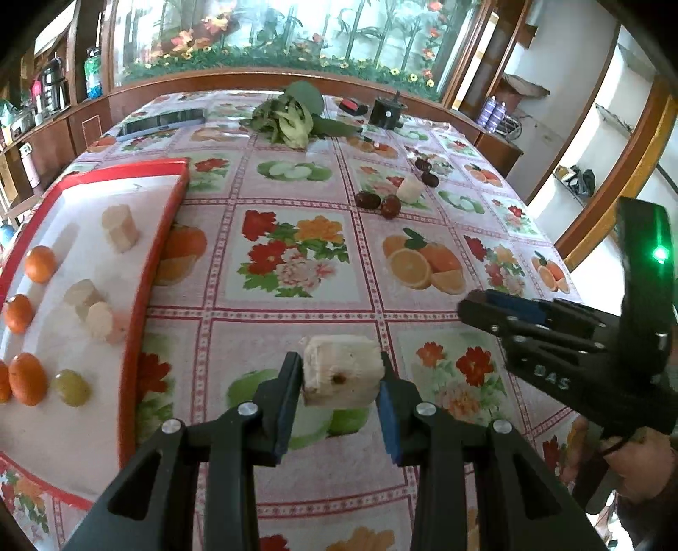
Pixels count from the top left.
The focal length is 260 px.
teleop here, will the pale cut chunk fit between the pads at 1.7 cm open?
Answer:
no
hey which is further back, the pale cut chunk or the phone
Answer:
The phone is further away.
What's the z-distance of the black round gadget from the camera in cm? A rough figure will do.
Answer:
Maybe 42 cm.
